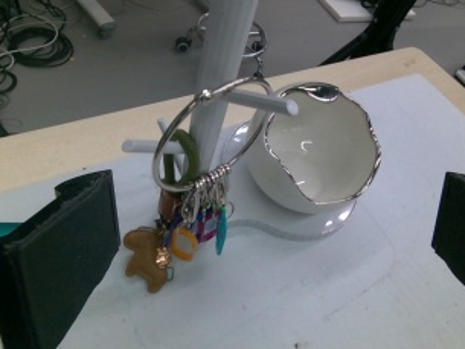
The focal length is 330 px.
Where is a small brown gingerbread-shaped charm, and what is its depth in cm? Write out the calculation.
Location: (148, 262)
Endpoints: (145, 227), (149, 289)
Apparent size = sqrt((149 - 145)^2 + (289 - 227)^2) = 62 px
Real size ≈ 5.4 cm
Distance from the camera = focal length * real size / apparent size = 330 * 5.4 / 62 = 28.7 cm
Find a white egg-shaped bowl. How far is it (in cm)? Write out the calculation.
Location: (314, 151)
Endpoints: (267, 194), (358, 103)
Apparent size = sqrt((358 - 267)^2 + (194 - 103)^2) = 129 px
Real size ≈ 13.5 cm
Distance from the camera = focal length * real size / apparent size = 330 * 13.5 / 129 = 34.5 cm
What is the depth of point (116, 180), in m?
0.341
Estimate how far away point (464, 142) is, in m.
0.528
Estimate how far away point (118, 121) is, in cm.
40.8
